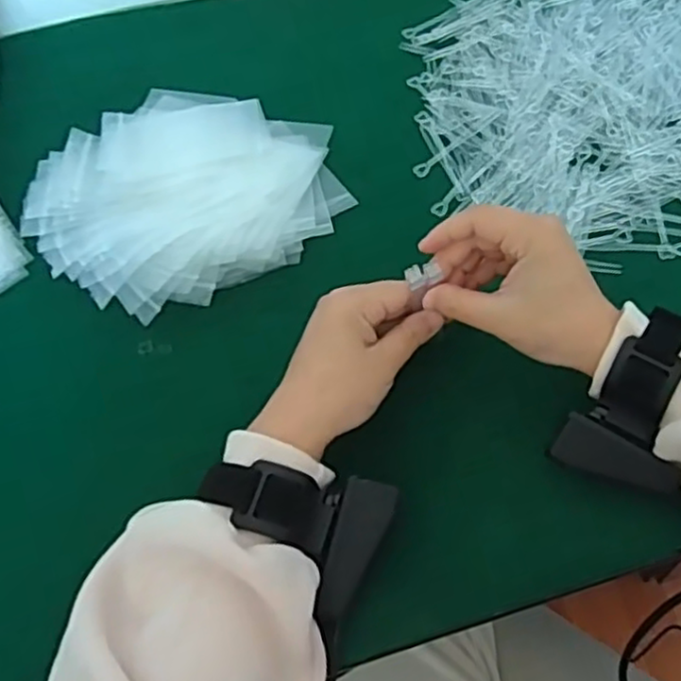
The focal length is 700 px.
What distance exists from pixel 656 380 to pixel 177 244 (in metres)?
0.327

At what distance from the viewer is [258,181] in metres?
0.535

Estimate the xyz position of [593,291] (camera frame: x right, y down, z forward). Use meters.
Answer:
(0.142, -0.028, 0.372)

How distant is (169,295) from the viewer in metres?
0.501

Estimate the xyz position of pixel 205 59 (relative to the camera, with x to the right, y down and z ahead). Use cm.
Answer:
(-11.4, -25.3, 64.7)

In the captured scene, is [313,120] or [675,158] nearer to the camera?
[675,158]

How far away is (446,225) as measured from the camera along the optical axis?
1.267 ft

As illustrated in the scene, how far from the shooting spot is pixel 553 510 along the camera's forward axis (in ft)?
1.302

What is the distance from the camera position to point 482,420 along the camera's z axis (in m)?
0.413

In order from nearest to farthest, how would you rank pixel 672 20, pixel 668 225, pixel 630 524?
pixel 630 524
pixel 668 225
pixel 672 20

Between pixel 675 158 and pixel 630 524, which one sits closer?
pixel 630 524

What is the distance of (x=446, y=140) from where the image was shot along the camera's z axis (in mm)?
545

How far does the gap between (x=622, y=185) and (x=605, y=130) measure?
5.6 cm

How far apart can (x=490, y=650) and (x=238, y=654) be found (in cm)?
27.0

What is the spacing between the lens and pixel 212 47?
0.654m

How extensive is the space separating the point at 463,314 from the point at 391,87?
10.96 inches

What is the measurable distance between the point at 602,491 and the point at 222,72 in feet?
1.557

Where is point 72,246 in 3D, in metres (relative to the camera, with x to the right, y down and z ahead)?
(-0.179, -0.068, 0.526)

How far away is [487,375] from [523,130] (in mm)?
225

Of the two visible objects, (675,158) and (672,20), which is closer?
(675,158)

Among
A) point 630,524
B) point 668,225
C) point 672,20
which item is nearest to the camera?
point 630,524

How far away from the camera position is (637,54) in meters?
0.536

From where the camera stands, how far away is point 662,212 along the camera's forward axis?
46.9 centimetres
